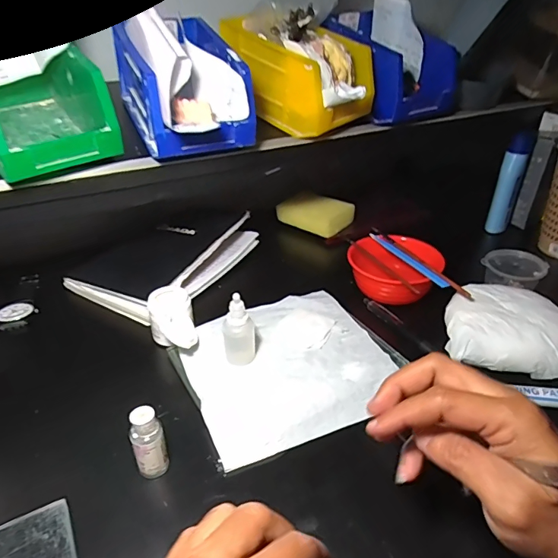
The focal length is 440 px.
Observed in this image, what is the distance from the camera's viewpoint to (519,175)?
64.8 cm

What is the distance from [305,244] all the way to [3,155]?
0.415 m

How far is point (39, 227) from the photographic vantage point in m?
0.598

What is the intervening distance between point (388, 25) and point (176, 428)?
0.547m

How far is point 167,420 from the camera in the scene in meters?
0.394

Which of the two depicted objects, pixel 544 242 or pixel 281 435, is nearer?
pixel 281 435

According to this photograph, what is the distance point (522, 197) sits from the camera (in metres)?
0.677

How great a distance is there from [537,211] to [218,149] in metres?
0.508

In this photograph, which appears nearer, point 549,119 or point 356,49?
point 356,49

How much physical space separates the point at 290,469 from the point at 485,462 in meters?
0.162

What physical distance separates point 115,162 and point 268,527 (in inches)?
13.71

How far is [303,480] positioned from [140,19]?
408 mm

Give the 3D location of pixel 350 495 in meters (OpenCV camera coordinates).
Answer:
(0.054, 0.165, 0.337)

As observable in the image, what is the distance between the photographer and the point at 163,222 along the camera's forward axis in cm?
62.9

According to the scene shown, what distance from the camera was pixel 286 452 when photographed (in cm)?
36.6

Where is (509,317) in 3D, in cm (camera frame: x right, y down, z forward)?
(23.1, 3.9, 44.4)

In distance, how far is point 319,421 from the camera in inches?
15.10

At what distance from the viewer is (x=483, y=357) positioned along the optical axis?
42.6 cm

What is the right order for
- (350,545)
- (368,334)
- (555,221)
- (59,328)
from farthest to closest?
(555,221), (59,328), (368,334), (350,545)

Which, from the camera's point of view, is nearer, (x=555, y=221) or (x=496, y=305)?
(x=496, y=305)

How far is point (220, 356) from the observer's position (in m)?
0.446

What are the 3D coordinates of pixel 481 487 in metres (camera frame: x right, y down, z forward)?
(0.108, 0.112, 0.237)

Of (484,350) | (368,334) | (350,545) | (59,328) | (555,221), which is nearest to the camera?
(350,545)
